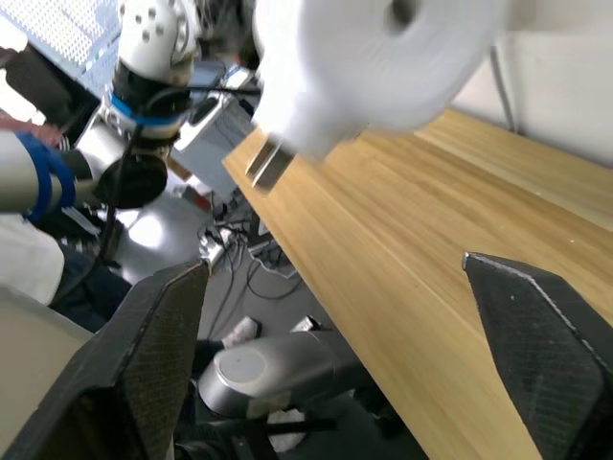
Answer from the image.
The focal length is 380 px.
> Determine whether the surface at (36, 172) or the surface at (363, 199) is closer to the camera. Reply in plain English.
Between the surface at (363, 199) and the surface at (36, 172), the nearer to the camera turns out to be the surface at (36, 172).
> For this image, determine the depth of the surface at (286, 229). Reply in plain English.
The surface at (286, 229) is at a depth of 538 millimeters.
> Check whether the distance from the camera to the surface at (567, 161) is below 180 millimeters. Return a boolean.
false
